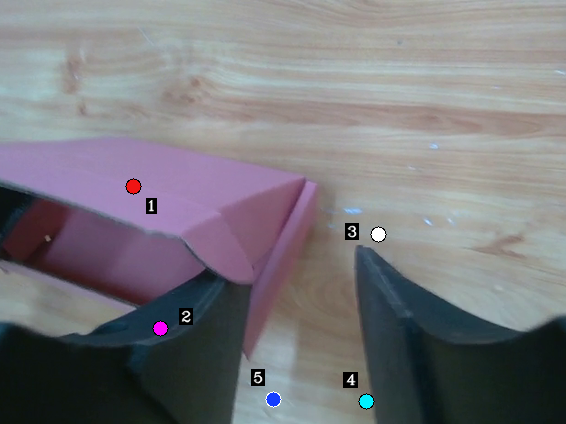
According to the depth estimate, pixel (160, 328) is 7.6 cm from the camera.
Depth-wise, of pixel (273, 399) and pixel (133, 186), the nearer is pixel (133, 186).
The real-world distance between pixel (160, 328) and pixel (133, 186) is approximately 7.5 cm.
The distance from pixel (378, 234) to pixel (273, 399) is 9.5 cm.
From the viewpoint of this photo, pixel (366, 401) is 18.0 cm away.
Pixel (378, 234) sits 19.6 cm from the camera.
